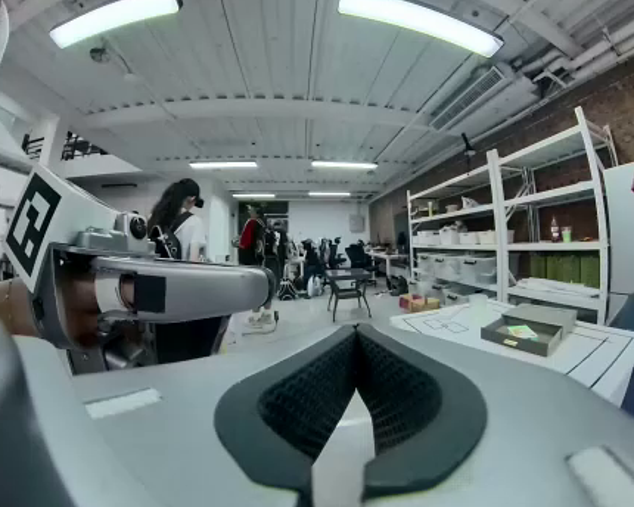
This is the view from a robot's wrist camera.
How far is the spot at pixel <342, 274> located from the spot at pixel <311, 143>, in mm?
That's roughly 2359 millimetres.
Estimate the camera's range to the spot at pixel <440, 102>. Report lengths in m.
2.143 metres from the camera.
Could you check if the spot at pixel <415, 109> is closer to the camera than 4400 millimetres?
yep
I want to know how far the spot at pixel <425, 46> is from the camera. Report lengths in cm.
Roughly 131.1 centimetres.
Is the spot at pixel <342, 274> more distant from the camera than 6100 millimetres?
nope
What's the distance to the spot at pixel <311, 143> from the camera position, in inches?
About 145.0 inches.
